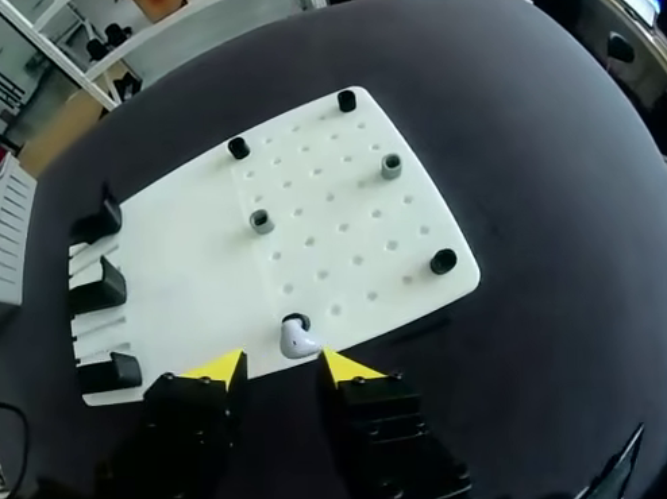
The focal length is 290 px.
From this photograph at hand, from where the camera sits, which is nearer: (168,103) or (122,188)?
(122,188)

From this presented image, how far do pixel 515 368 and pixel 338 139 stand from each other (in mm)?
177

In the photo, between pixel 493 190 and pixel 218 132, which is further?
pixel 218 132

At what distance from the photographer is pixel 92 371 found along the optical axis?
12.3cm

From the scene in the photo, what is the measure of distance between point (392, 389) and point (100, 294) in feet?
0.608

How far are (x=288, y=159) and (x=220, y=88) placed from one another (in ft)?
0.414

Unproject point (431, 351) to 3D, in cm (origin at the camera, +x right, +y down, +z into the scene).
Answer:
(5.3, 5.2, 13.7)

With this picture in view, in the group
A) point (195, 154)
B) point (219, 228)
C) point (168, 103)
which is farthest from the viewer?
point (168, 103)

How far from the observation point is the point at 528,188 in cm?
15.6

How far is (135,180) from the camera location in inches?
8.00

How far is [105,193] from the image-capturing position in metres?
0.160

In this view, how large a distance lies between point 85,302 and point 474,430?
262mm

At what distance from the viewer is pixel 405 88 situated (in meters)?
0.191

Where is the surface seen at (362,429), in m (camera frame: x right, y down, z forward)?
(0.010, 0.049, 0.067)

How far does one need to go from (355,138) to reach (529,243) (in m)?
0.130

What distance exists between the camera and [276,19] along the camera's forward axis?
120.7 cm

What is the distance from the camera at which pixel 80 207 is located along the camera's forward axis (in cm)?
21.0

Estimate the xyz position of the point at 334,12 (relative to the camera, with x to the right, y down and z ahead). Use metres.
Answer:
(0.013, -0.268, 0.242)

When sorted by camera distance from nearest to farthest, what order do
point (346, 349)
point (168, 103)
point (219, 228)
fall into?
point (346, 349) → point (219, 228) → point (168, 103)

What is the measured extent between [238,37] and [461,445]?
41.9 centimetres

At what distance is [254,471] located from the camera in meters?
0.125

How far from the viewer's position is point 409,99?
0.187 m

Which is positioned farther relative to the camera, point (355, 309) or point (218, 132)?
point (218, 132)
